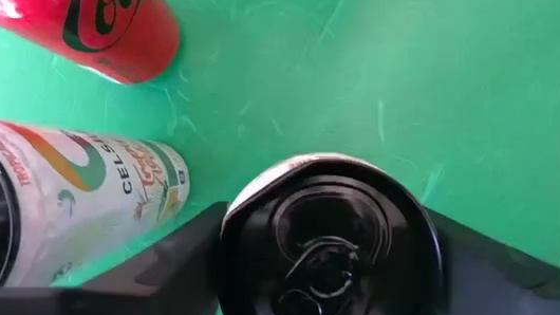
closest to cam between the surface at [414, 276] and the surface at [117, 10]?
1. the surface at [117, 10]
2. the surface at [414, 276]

2

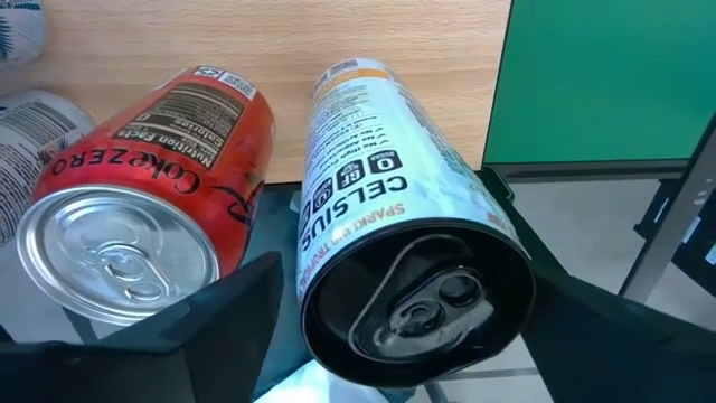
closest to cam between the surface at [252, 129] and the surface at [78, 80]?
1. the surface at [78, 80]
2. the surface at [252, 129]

2

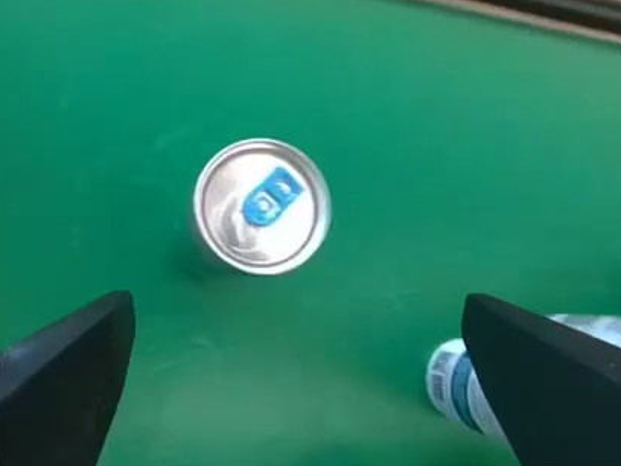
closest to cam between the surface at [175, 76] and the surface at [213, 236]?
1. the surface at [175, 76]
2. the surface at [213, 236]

2

